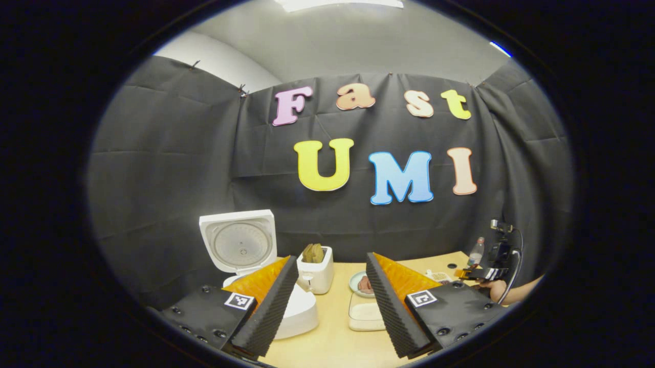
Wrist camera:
1. Give the depth of the spot at 373,105 relative to the camera.
84.6 cm
2. What's the camera's distance to the spot at 449,119?
70.6 cm
3. What's the range from the camera to the spot at 273,230?
53.4 cm
4. Does the gap between the lens and the spot at 382,197 exceed 37 cm?
Yep
5. closer one? the spot at 389,163 / the spot at 301,277
The spot at 301,277
6. What is the distance between the camera and the spot at 251,245?
49.8 cm
